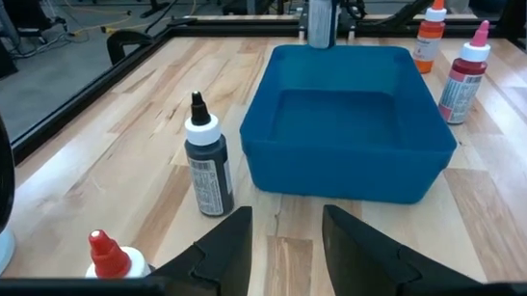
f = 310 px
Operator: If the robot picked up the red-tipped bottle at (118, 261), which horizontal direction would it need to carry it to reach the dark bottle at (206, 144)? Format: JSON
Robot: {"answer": "right"}
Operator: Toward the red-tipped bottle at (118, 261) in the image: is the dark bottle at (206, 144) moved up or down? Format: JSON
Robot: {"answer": "down"}
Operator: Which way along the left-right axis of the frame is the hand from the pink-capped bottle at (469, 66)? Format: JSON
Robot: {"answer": "left"}
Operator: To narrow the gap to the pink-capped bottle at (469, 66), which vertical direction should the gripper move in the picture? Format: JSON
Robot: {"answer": "up"}
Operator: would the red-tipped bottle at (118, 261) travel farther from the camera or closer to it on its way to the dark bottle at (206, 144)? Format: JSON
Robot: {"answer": "farther"}
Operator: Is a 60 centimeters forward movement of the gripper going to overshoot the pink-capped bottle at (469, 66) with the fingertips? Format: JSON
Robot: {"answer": true}
